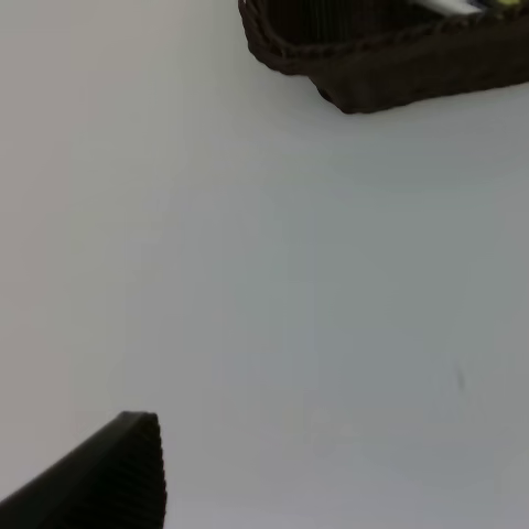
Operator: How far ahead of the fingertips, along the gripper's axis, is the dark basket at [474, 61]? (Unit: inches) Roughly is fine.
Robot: 13 in
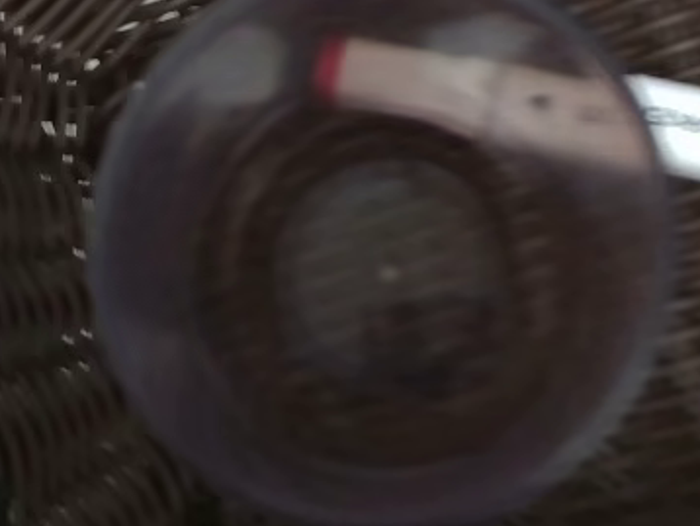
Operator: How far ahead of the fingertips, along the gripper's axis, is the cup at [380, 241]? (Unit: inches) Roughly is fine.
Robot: 5 in
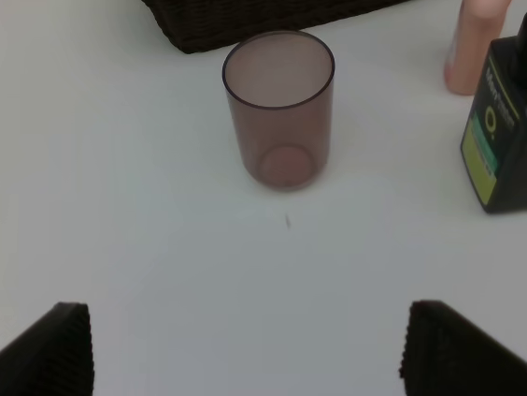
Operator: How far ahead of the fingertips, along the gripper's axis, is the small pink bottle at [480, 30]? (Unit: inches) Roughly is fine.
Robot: 11 in
